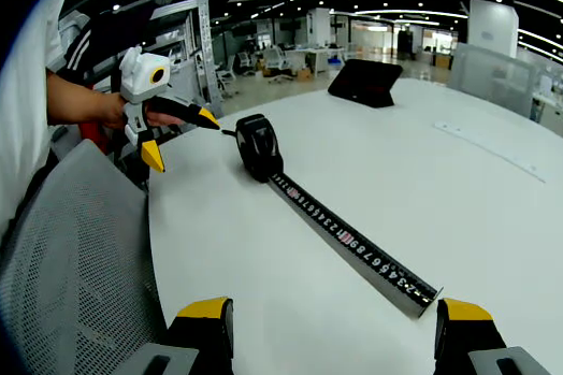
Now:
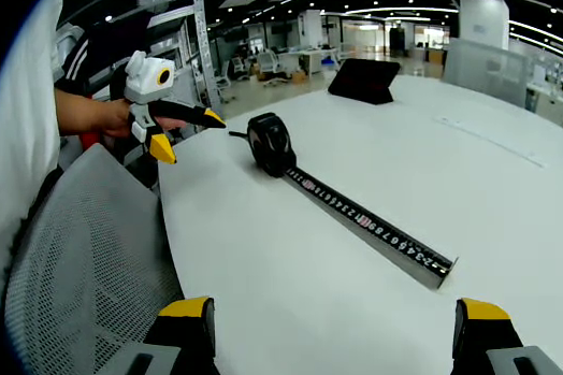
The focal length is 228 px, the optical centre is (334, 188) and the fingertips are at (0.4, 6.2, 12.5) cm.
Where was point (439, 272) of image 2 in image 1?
[421, 301]
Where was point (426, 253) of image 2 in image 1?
[409, 278]
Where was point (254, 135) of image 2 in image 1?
[240, 137]
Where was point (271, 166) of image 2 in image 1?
[256, 170]
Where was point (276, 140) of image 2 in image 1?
[262, 143]
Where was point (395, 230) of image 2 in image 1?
[378, 250]
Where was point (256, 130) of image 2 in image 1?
[243, 132]
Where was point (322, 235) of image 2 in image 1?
[303, 247]
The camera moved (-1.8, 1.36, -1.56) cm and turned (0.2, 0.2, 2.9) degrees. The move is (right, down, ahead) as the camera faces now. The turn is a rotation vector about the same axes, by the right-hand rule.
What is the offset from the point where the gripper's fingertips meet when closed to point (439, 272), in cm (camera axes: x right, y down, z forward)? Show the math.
Match in image 1: (421, 301)
Lens distortion: too large to triangulate
Estimated depth: about 17.3 cm
Right of the camera: about 9.0 cm
Down from the camera: about 7.2 cm
From the fingertips = (right, down, depth) - fingertips = (9.0, 7.2, 17.3) - (0.4, 6.2, 12.5) = (8.6, 1.0, 4.8) cm
Would closing now pinch that exact spot? no
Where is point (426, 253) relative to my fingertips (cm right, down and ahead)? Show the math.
Match in image 1: (409, 278)
Lens distortion: too large to triangulate
Estimated depth: about 19.1 cm
Right of the camera: about 8.3 cm
Down from the camera: about 5.9 cm
From the fingertips = (right, down, depth) - fingertips = (8.3, 5.9, 19.1) - (0.4, 6.2, 12.5) = (7.9, -0.3, 6.6) cm
Would closing now pinch that exact spot? no
